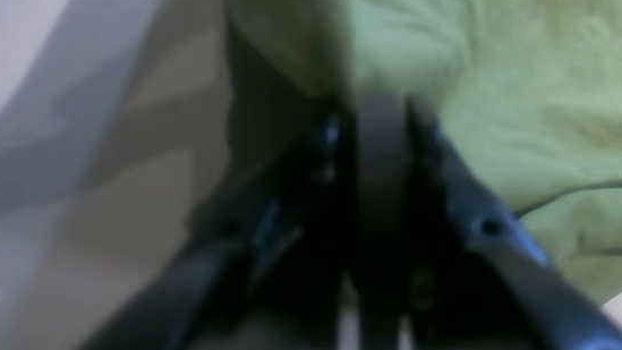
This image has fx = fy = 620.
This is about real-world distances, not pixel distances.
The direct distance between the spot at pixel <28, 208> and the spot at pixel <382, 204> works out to 9 centimetres.
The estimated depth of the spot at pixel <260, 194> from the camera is 9 centimetres.
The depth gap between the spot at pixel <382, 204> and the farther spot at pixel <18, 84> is 5 centimetres.
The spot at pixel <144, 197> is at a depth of 16 centimetres.
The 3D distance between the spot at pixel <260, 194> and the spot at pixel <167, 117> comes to 8 centimetres.
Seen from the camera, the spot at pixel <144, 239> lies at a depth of 15 centimetres.
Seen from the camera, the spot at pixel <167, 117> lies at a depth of 16 centimetres.
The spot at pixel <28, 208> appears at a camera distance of 14 centimetres.
